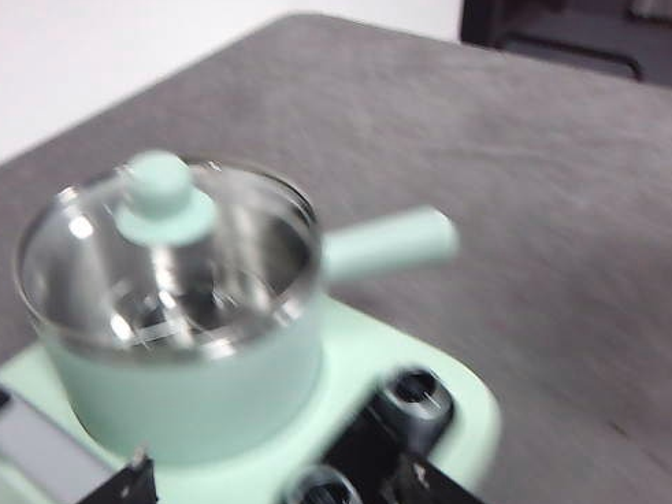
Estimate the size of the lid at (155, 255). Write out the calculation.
Actual size ≈ 15.4 cm
Opposite edges: (19, 245), (318, 268)
Apparent size = √((318 − 19)² + (268 − 245)²) = 300 px
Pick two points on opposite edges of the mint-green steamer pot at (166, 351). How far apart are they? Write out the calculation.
Actual size ≈ 16.4 cm
Opposite edges: (111, 173), (318, 374)
Apparent size = √((318 − 111)² + (374 − 173)²) = 289 px
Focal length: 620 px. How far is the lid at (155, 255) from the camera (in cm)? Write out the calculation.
Depth = focal length × actual size / apparent size = 620 × 15.4 / 300 = 31.8 cm
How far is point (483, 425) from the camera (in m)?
0.34
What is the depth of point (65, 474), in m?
0.25
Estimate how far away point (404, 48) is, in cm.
83.5
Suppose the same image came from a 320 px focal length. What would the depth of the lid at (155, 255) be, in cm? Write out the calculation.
Depth = focal length × actual size / apparent size = 320 × 15.4 / 300 = 16.4 cm
